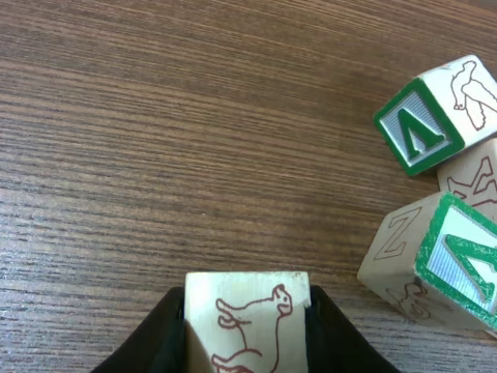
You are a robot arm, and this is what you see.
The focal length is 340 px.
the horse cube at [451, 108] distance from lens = 0.114 meters
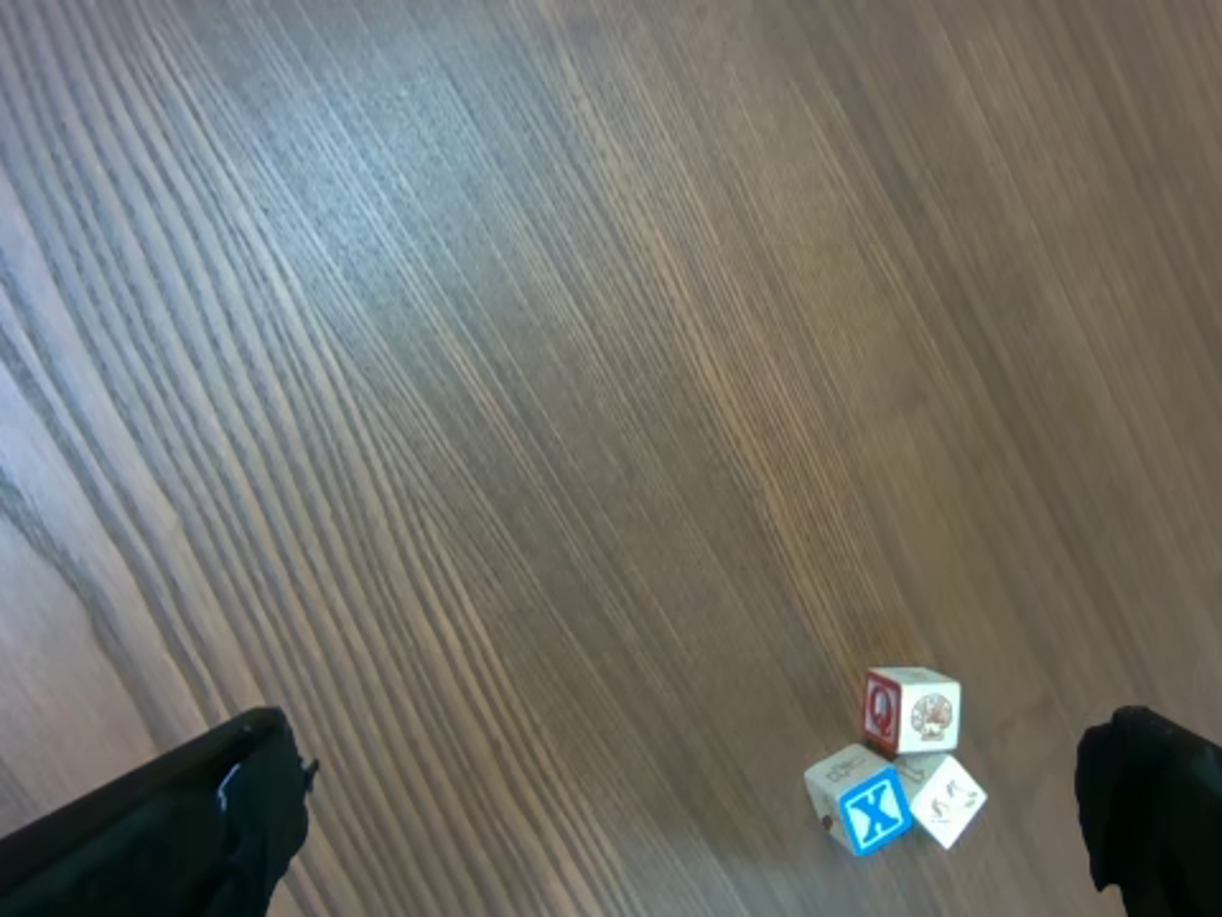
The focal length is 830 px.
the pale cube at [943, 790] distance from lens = 0.355 meters
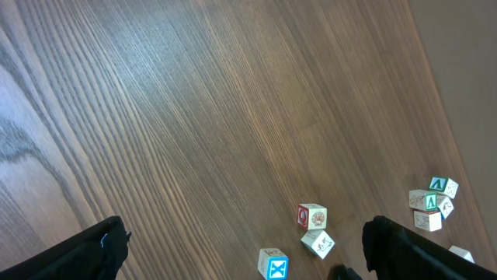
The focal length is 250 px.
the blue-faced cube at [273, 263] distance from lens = 0.328 meters
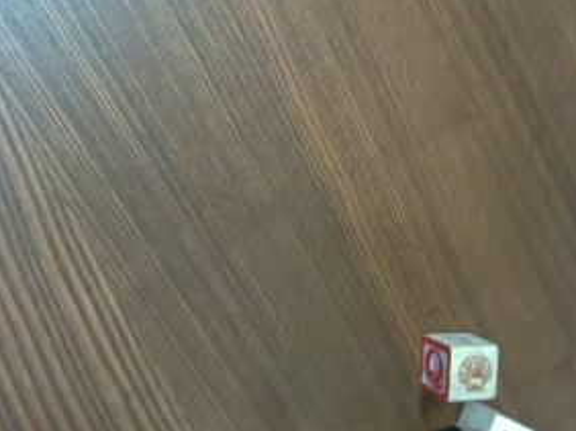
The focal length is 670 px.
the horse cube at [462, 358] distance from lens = 0.350 meters
